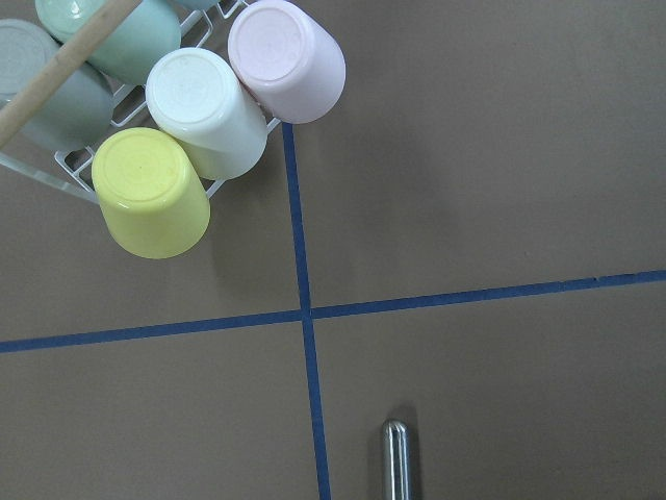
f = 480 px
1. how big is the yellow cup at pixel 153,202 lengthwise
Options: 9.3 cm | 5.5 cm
9.3 cm
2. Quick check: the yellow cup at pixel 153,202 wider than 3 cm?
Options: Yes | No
Yes
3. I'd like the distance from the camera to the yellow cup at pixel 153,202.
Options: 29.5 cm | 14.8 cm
29.5 cm
